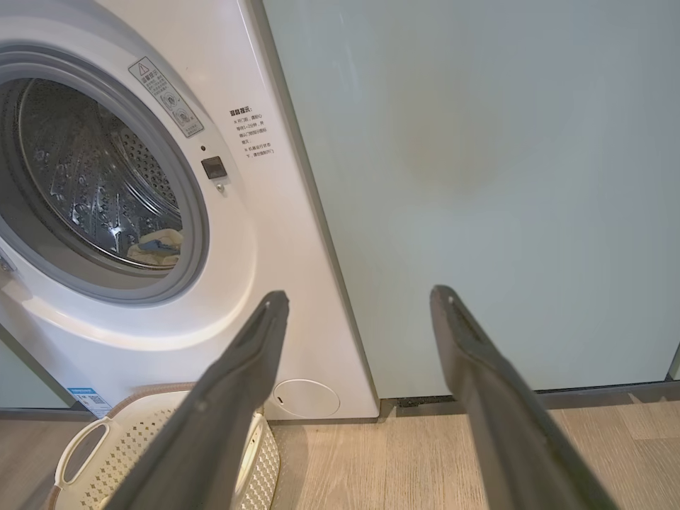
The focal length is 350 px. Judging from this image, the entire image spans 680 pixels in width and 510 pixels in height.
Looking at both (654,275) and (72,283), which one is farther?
(72,283)

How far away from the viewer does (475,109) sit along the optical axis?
29.8cm

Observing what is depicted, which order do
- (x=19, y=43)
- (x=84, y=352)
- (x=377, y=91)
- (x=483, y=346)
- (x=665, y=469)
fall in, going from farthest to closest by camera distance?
(x=84, y=352), (x=665, y=469), (x=19, y=43), (x=377, y=91), (x=483, y=346)

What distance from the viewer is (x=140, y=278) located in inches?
21.78

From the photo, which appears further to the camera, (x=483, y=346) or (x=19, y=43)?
(x=19, y=43)

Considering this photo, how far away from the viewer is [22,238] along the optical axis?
1.638ft

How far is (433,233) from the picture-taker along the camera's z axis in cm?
37.2

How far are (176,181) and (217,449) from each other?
0.394m

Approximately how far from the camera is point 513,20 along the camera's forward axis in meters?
0.258

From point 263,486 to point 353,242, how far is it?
0.390 meters

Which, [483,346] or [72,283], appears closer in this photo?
[483,346]

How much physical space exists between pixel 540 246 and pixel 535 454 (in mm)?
362

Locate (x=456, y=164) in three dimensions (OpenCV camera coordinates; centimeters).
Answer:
(11.4, -8.7, 32.7)

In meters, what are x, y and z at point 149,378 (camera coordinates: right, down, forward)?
(-0.327, 0.214, 0.606)

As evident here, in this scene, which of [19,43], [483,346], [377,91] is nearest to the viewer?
[483,346]

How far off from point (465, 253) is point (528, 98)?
0.545 ft

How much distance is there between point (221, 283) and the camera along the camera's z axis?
19.00 inches

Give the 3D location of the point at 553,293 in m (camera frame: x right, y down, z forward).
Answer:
(0.256, 0.047, 0.394)

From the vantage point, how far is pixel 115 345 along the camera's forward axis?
22.36 inches

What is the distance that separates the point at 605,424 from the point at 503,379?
24.69 inches

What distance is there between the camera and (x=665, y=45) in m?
0.249

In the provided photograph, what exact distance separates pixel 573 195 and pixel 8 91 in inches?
25.50

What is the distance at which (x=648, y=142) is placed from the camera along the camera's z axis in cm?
29.1
